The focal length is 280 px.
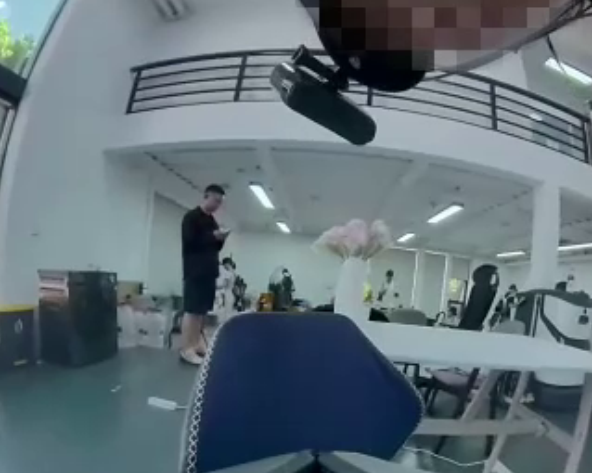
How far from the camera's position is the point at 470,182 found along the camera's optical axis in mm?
3586

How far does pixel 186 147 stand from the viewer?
318.1 cm

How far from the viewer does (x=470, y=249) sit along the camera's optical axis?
584.2 cm

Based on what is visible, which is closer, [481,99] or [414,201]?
[481,99]

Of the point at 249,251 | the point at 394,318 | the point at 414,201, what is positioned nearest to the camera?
the point at 394,318

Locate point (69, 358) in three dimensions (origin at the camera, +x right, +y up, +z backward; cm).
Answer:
(-197.8, -91.9, -187.9)

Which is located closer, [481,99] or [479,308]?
[479,308]

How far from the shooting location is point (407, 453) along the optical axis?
112.6 cm

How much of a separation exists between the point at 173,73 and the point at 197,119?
3.254 feet

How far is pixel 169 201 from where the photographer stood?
4827 mm

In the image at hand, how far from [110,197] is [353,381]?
388.6 centimetres

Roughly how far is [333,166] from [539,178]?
2519 millimetres

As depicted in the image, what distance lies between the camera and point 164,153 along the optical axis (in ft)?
12.892

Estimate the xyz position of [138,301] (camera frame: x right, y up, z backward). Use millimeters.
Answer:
(-2184, -797, -3519)

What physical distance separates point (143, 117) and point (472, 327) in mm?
3925

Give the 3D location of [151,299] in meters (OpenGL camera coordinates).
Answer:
(-2.006, -0.786, -3.570)

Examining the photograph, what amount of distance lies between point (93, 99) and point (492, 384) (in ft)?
14.001

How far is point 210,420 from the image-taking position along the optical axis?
0.259 metres

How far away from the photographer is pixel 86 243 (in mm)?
2922

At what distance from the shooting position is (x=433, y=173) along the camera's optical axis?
3605 millimetres

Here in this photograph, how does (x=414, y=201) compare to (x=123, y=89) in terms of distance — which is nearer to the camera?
(x=123, y=89)

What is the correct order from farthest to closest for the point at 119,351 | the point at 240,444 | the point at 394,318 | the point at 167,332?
the point at 167,332 > the point at 119,351 > the point at 394,318 > the point at 240,444

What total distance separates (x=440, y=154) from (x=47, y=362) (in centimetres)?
427.6
